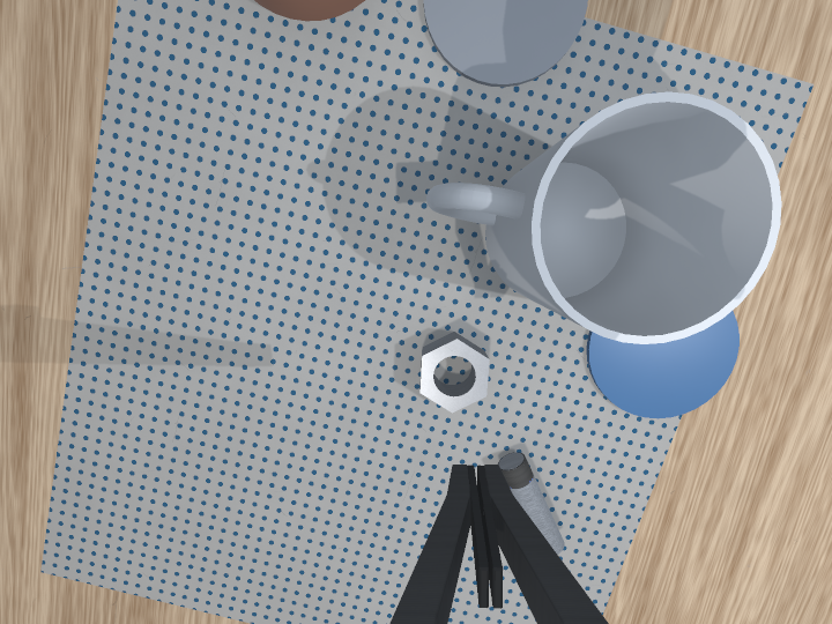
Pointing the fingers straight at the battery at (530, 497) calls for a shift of 2 in right and 3 in down.
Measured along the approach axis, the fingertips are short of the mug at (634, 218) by 4 in.
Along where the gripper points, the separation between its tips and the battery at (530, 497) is 4 in.
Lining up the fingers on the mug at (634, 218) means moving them 4 in right and 4 in up.
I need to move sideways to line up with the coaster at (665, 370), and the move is 5 in right.
